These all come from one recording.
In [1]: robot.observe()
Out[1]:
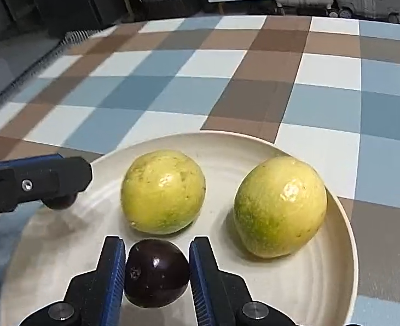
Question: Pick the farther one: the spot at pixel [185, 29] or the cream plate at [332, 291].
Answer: spot at pixel [185, 29]

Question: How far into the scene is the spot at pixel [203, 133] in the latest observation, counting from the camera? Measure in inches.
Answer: 9.2

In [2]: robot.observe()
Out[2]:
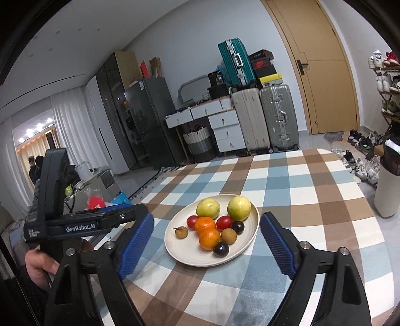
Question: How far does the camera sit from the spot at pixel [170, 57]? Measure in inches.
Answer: 75.7

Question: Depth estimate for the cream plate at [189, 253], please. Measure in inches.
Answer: 10.4

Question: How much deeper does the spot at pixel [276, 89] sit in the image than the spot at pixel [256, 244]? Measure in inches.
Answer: 41.2

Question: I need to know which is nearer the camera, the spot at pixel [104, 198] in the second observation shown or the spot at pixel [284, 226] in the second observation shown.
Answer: spot at pixel [284, 226] in the second observation shown

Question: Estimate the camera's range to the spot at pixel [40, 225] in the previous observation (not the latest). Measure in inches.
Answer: 8.0

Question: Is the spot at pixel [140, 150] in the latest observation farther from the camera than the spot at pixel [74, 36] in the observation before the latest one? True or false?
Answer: true

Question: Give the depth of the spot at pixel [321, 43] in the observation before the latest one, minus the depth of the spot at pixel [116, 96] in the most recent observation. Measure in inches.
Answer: -71.4

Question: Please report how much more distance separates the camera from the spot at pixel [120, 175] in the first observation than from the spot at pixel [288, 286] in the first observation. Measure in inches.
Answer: 2.8

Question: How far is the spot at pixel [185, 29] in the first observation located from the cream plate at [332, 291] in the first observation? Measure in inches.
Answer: 16.2

